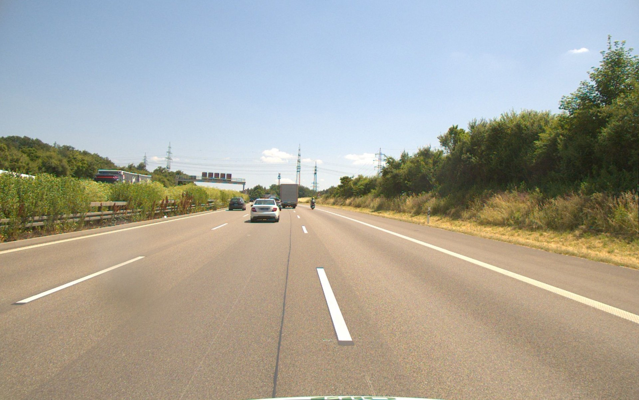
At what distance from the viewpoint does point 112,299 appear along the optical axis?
319 inches

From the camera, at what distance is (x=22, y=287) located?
358 inches

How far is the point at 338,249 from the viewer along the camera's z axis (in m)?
16.4

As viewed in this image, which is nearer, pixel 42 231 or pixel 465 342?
pixel 465 342

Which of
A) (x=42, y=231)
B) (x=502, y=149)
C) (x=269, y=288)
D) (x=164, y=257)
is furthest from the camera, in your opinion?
(x=502, y=149)

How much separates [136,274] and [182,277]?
3.88 ft

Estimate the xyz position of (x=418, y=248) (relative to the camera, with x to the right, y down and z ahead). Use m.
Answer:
(2.96, 1.57, 17.06)

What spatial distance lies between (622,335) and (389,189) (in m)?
69.5

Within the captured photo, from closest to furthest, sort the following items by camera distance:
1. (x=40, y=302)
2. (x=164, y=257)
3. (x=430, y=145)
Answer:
1. (x=40, y=302)
2. (x=164, y=257)
3. (x=430, y=145)

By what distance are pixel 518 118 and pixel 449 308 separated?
108 ft

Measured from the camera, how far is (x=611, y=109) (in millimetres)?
24698

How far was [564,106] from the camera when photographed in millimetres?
28313

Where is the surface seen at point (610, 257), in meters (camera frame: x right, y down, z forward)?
(7.69, 1.56, 14.45)

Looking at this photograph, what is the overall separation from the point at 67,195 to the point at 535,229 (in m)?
20.3

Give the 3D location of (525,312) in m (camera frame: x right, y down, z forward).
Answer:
(2.81, 1.54, 7.54)

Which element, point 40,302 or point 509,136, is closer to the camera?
point 40,302

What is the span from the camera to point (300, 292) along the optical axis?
8830mm

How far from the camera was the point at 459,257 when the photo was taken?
48.4ft

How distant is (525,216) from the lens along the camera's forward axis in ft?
88.6

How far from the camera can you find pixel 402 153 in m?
68.2

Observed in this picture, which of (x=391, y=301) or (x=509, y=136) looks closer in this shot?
(x=391, y=301)

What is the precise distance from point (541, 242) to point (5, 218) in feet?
57.3

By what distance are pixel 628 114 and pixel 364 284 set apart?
20570 millimetres
